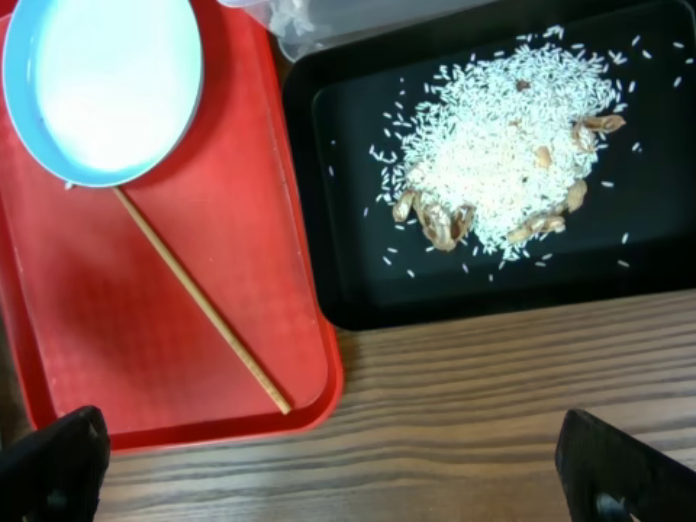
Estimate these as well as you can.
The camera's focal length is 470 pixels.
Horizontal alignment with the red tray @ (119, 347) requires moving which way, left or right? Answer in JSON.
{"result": "left"}
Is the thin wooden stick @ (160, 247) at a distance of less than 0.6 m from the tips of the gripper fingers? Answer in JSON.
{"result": true}
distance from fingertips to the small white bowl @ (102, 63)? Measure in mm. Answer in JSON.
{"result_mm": 398}
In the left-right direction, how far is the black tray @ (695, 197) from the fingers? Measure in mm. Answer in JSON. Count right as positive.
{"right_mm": 227}
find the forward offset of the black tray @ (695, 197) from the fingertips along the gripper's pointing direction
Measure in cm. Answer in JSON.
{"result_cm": 21.3}
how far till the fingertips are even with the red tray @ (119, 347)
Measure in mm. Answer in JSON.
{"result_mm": 267}
